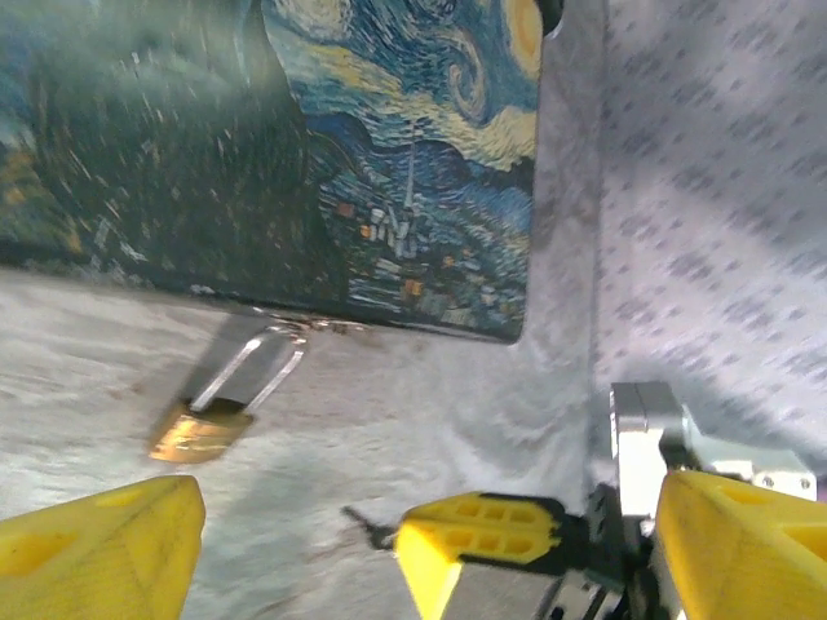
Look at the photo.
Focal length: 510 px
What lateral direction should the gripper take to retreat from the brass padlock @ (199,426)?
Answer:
Right
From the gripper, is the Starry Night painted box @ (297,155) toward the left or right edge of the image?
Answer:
Left
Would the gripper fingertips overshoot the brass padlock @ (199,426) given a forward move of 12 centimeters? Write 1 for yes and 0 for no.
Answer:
1
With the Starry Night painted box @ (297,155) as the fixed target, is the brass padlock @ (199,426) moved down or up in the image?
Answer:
Up
